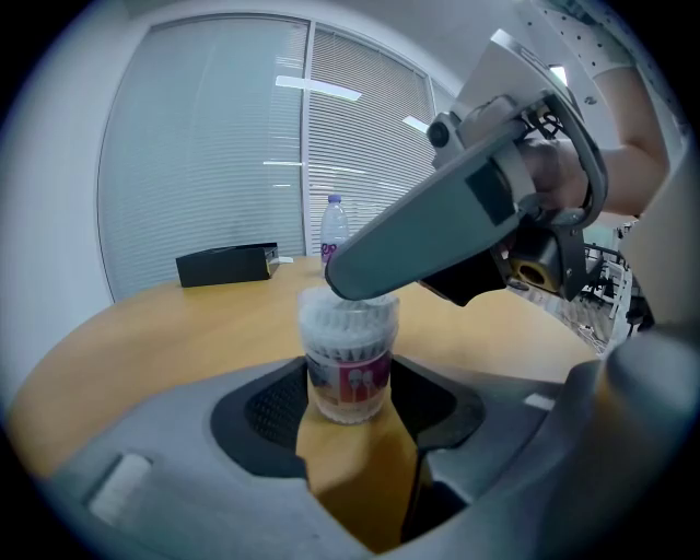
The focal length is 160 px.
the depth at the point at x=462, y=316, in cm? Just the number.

21.3

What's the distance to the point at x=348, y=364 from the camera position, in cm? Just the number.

7.3

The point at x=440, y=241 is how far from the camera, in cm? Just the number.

6.5

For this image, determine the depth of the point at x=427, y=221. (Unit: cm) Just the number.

6.3

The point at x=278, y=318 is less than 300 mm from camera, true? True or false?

true

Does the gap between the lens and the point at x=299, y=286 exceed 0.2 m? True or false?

true

